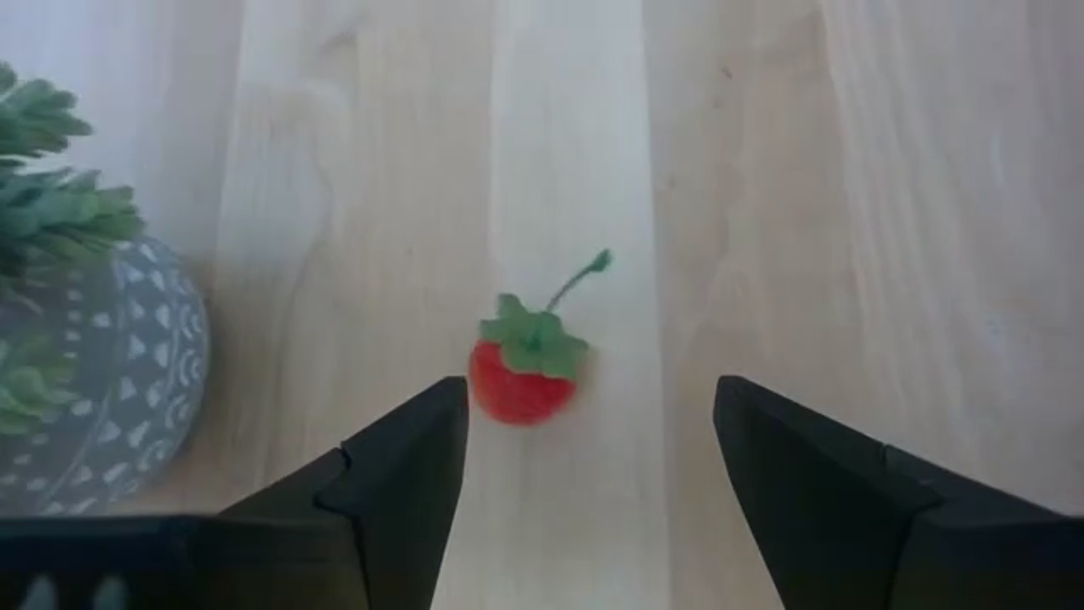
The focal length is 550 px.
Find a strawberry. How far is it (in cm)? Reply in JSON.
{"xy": [529, 354], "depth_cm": 13.6}
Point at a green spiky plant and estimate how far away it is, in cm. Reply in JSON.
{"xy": [65, 217], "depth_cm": 10.0}
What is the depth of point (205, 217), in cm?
18.0
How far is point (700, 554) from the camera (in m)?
0.128
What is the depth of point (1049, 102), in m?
0.129
